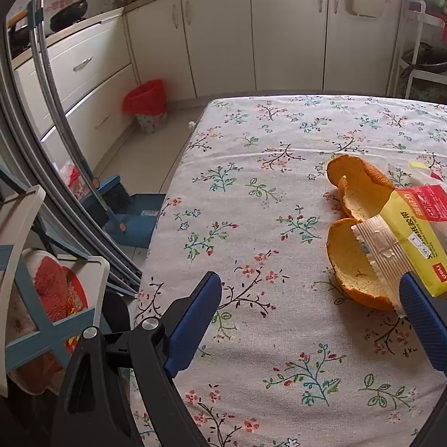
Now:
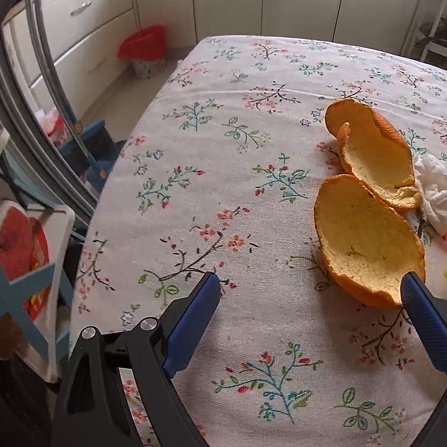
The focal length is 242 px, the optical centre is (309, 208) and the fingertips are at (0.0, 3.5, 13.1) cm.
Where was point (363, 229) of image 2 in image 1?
[365, 256]
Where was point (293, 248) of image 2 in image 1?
[315, 276]
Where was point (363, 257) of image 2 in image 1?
[367, 276]
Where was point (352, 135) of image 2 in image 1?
[349, 185]
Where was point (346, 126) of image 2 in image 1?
[343, 179]
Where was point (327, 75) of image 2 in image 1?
[324, 130]
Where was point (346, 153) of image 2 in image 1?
[346, 200]
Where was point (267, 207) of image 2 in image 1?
[291, 248]
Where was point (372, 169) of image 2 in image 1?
[368, 208]
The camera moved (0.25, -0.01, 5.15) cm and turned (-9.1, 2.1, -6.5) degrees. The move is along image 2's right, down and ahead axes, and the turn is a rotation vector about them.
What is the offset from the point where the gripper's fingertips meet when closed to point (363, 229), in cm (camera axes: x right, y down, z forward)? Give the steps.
Match in image 1: (365, 256)
Lens distortion: small
Corrected for the turn = (365, 256) rotated by (9.1, -2.1, 6.5) degrees = (351, 222)
Disparity in x = 351 - 363 = -12 px
Pixels from centre = 351 - 309 = 42 px
Depth = (focal length * move right - pixels from centre * move ahead) / disparity = (242 * 0.25 - 42 * 5.15) / (-12) = (60.5 - 216.3) / (-12) = -155.8 / (-12) = 13.0 cm
Right of the camera = (x - centre x) * depth / focal length = (363 - 309) * 13.0 / 242 = 2.9 cm
Down from the camera = (y - centre y) * depth / focal length = (229 - 208) * 13.0 / 242 = 1.1 cm
From the fingertips = (right, down, depth) - fingertips = (2.9, 1.1, 13.0) - (0.0, 3.5, 13.1) = (2.9, -2.4, -0.1) cm
Would the fingertips close on that exact spot? no
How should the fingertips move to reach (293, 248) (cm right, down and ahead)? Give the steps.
Match in image 1: (315, 276)
Lens distortion: too large to triangulate
Estimated depth ~ 14.2 cm
Right of the camera = (x - centre x) * depth / focal length = (293 - 309) * 14.2 / 242 = -0.9 cm
Down from the camera = (y - centre y) * depth / focal length = (248 - 208) * 14.2 / 242 = 2.3 cm
From the fingertips = (right, down, depth) - fingertips = (-0.9, 2.3, 14.2) - (0.0, 3.5, 13.1) = (-0.9, -1.2, 1.1) cm
Would the fingertips close on that exact spot? maybe
